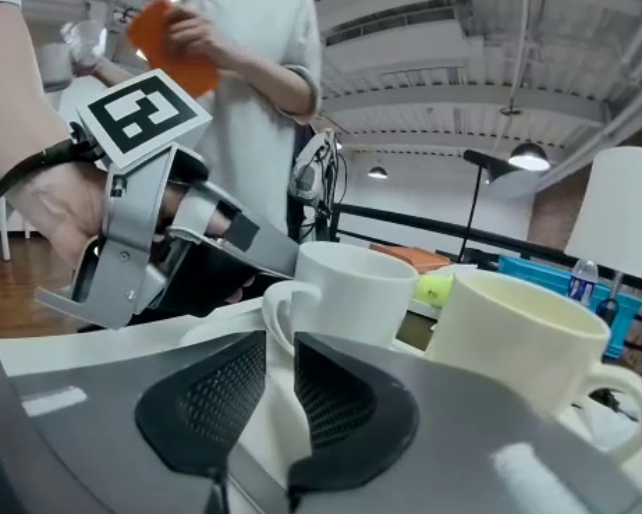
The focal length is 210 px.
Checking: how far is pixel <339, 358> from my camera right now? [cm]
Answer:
8.5 cm
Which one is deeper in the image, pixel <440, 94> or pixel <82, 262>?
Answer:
pixel <440, 94>
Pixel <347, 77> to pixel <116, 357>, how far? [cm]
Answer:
386.0 cm
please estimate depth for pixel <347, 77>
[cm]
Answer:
263.0 cm
